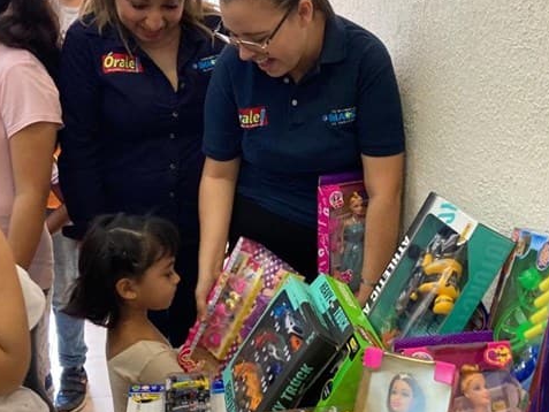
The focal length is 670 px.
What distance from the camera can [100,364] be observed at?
105 inches

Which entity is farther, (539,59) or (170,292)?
(170,292)

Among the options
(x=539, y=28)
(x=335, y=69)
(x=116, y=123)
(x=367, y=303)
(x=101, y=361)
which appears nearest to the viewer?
(x=539, y=28)

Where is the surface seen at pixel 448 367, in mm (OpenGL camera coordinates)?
(185, -172, -701)

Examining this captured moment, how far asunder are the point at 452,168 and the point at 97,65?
2.81ft

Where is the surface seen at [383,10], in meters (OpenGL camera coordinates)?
(0.26, 0.46, -1.57)

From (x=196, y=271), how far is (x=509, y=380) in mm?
1096

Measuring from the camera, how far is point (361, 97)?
4.34ft

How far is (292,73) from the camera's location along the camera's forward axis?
53.6 inches

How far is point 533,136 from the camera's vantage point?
950mm

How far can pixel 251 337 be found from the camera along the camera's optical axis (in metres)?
1.15

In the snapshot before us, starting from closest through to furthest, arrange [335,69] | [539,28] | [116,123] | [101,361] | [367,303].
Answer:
1. [539,28]
2. [367,303]
3. [335,69]
4. [116,123]
5. [101,361]

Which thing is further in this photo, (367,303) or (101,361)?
(101,361)

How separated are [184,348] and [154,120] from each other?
1.82 feet

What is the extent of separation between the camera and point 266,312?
1149 mm

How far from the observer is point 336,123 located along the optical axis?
1.33m

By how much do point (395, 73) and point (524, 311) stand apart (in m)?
0.75

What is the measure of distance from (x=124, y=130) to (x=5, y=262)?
2.98 ft

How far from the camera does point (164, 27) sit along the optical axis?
155cm

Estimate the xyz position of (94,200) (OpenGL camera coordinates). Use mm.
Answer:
(-438, 12, -1649)

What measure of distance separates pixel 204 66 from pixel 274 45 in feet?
1.32

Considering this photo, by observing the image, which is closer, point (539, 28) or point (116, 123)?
point (539, 28)

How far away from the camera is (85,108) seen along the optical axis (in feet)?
5.16
